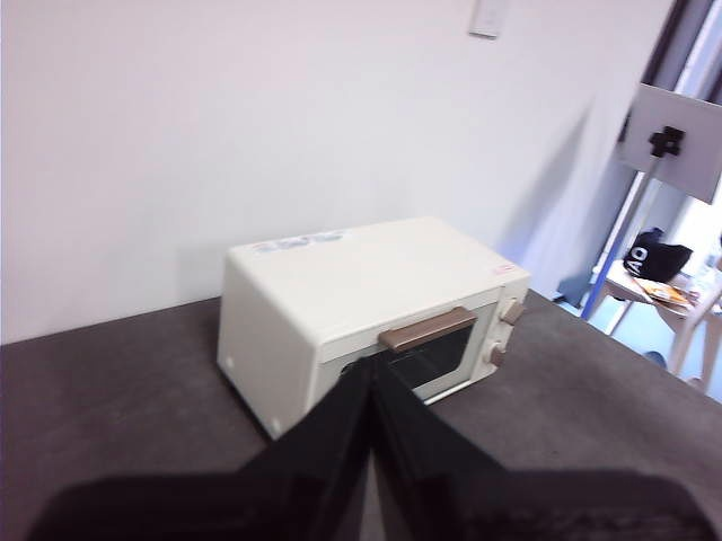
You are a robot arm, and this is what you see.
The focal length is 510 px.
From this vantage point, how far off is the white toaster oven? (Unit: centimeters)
About 52 centimetres
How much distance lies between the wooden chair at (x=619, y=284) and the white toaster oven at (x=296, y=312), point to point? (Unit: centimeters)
About 178 centimetres
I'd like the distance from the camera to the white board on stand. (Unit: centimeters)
About 116 centimetres
